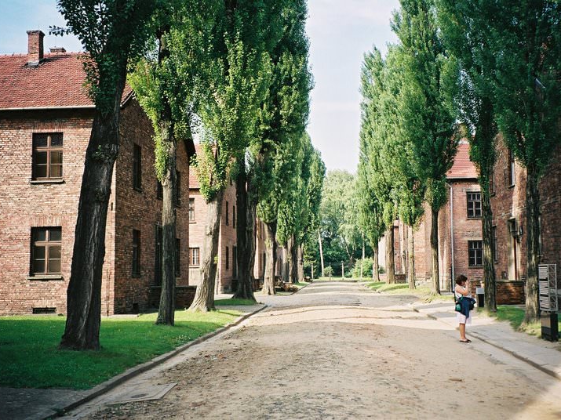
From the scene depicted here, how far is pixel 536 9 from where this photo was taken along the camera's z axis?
14.6 meters

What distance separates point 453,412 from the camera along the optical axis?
6427mm

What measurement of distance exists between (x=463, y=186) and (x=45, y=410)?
1480 inches

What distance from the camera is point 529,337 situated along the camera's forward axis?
13579 millimetres

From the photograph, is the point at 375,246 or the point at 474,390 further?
the point at 375,246

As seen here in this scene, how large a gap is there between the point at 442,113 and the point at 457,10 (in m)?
8.74

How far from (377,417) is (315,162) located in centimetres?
5325

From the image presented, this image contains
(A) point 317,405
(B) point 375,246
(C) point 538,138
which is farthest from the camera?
(B) point 375,246

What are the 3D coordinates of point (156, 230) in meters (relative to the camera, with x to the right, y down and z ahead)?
(-5.52, 0.93, 25.45)

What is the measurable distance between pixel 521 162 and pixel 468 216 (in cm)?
2662

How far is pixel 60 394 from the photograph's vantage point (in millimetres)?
7697

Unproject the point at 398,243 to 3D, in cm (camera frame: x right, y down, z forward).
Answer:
(1312, 372, 6330)

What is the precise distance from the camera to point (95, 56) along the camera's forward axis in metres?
11.0

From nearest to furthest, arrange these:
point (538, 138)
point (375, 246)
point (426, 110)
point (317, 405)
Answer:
point (317, 405) → point (538, 138) → point (426, 110) → point (375, 246)

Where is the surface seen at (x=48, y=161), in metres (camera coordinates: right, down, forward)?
(-8.59, -1.78, 21.20)

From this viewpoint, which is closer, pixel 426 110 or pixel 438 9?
pixel 438 9

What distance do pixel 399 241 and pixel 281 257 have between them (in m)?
19.5

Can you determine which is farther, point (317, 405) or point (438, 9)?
point (438, 9)

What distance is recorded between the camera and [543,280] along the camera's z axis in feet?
43.6

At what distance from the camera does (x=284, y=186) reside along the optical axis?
34.9m

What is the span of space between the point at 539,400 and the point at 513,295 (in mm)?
17078

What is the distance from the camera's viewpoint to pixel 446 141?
26629 mm

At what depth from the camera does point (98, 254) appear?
10.8m
